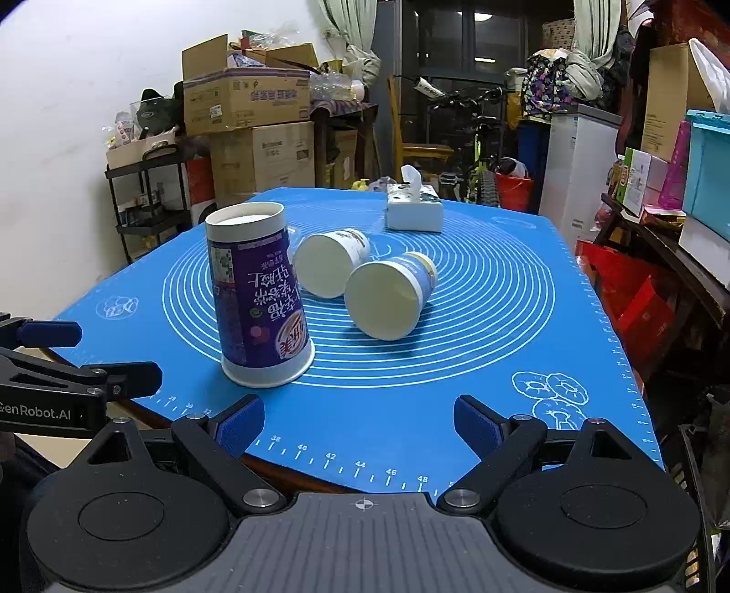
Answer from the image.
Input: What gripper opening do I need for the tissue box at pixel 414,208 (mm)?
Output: 87
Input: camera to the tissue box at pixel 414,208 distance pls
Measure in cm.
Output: 52.6
